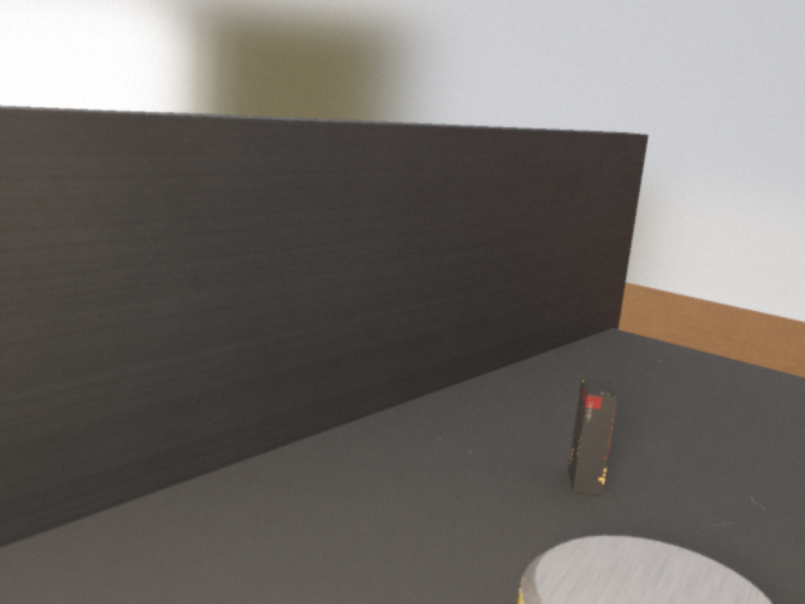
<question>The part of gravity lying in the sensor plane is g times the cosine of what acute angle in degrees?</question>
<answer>About 14 deg</answer>
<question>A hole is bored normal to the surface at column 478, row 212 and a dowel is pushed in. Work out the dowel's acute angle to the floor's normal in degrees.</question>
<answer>About 90 deg</answer>
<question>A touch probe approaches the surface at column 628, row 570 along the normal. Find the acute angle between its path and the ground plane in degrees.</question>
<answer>About 90 deg</answer>
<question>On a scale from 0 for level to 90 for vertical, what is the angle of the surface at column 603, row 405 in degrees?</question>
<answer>About 90 deg</answer>
